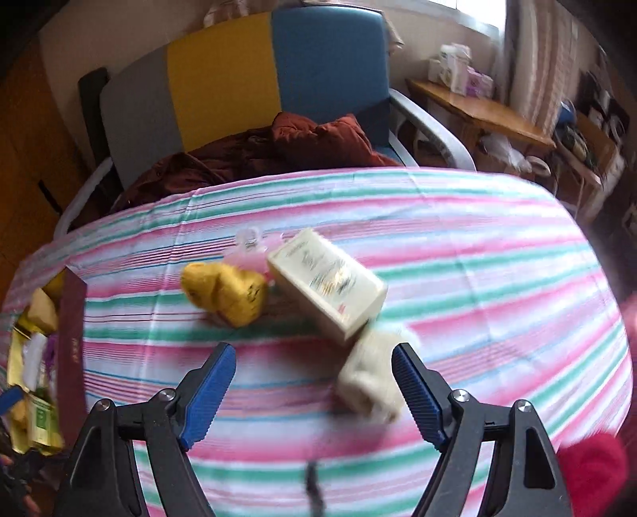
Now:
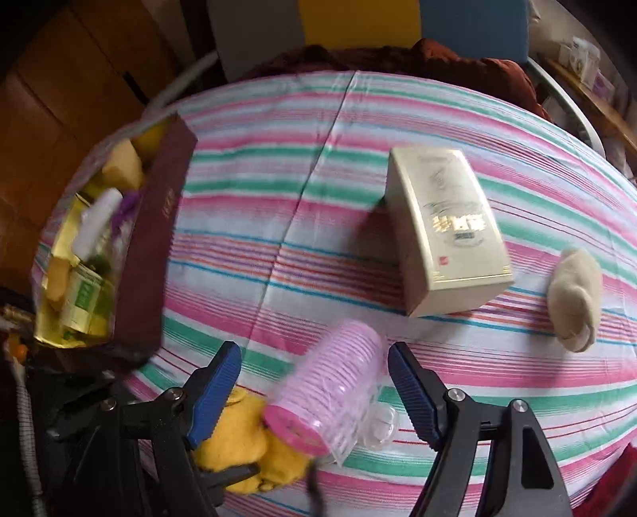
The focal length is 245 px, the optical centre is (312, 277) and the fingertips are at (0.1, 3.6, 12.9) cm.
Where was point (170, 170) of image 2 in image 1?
[71, 321]
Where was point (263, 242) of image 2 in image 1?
[137, 380]
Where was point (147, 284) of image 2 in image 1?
[77, 410]
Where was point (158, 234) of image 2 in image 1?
[74, 376]
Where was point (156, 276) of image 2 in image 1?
[81, 404]
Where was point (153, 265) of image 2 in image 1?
[77, 397]
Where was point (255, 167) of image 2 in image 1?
[124, 315]
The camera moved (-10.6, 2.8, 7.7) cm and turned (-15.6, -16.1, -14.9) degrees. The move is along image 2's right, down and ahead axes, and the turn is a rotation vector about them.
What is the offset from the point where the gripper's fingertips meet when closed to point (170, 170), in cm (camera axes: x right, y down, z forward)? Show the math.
Match in image 1: (71, 321)
Lens distortion: too large to triangulate
Depth ≈ 20.5 cm
Right of the camera ≈ -14.7 cm
Down from the camera ≈ -11.1 cm
Offset = (right, down, depth) - fingertips = (-14.7, -11.1, 20.5) - (0.1, 3.6, 12.9) = (-14.8, -14.7, 7.6) cm
Is that point where the fingertips would close? no
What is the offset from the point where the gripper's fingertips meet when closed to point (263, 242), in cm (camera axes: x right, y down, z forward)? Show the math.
Match in image 1: (137, 380)
Lens distortion: too large to triangulate
Depth ≈ 18.0 cm
Right of the camera = (x - centre x) × depth / focal length = (263 - 312) × 18.0 / 245 = -3.6 cm
Down from the camera = (y - centre y) × depth / focal length = (242 - 277) × 18.0 / 245 = -2.6 cm
Offset = (right, down, depth) - fingertips = (-3.6, -2.6, 18.0) - (0.1, 3.6, 12.9) = (-3.7, -6.2, 5.1) cm
Is that point where the fingertips would close? no
